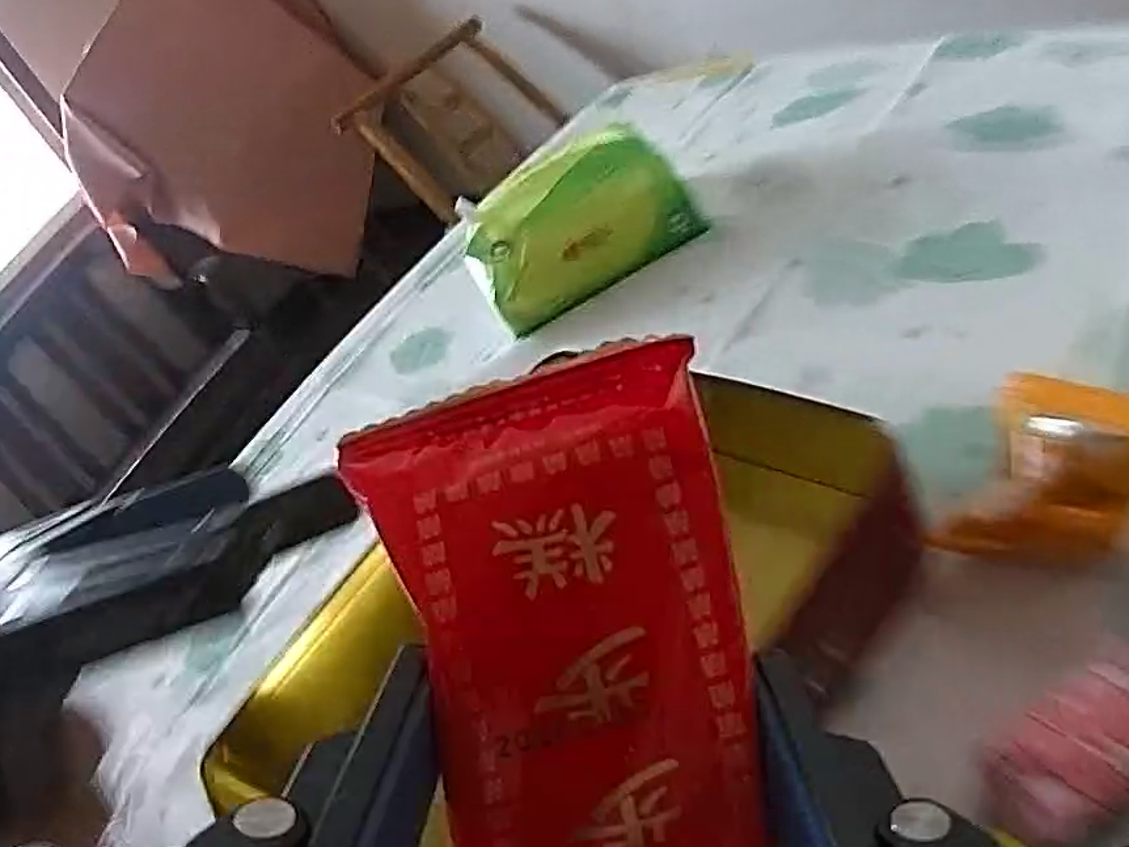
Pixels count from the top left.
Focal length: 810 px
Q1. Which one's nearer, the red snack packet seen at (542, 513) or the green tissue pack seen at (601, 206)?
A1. the red snack packet

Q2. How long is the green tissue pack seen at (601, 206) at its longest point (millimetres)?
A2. Roughly 129 millimetres.

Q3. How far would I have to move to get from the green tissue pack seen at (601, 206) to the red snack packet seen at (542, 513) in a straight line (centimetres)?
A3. They're about 35.6 centimetres apart.

